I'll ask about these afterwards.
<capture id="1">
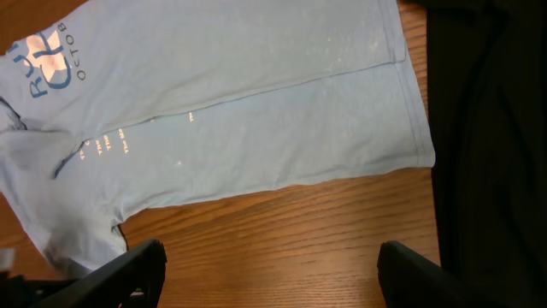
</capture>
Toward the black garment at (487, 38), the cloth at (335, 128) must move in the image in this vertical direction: up.
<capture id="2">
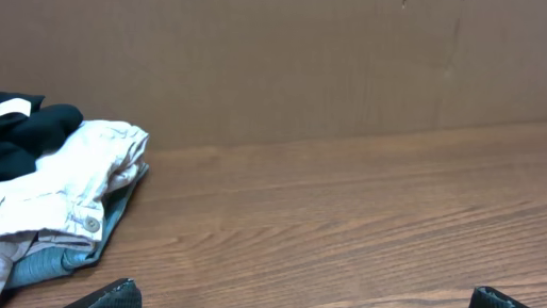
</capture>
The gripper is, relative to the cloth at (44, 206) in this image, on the right.
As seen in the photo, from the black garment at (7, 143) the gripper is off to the right.
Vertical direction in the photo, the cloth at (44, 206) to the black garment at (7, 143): up.
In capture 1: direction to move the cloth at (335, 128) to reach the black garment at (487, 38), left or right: right
